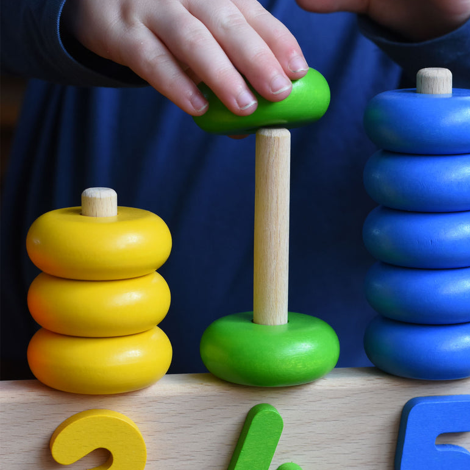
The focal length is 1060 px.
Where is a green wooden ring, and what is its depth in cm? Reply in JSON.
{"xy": [267, 111], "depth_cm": 31.1}
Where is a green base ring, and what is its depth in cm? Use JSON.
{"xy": [269, 350], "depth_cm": 31.7}
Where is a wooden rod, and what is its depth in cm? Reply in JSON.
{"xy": [271, 227], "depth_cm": 32.6}
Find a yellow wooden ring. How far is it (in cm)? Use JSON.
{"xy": [99, 361], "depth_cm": 30.8}
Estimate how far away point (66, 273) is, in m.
0.309
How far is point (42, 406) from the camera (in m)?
0.316
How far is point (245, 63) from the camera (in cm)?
30.7
